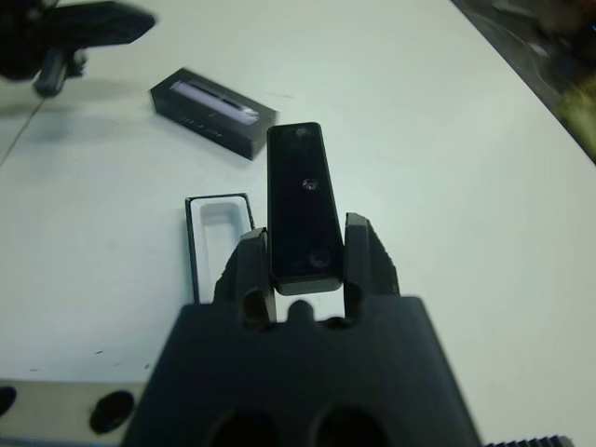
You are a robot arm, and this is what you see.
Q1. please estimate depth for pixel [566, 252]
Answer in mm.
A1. 308

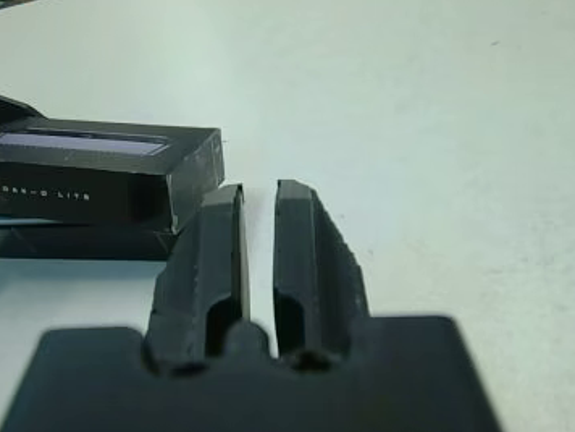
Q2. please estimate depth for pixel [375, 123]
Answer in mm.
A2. 234

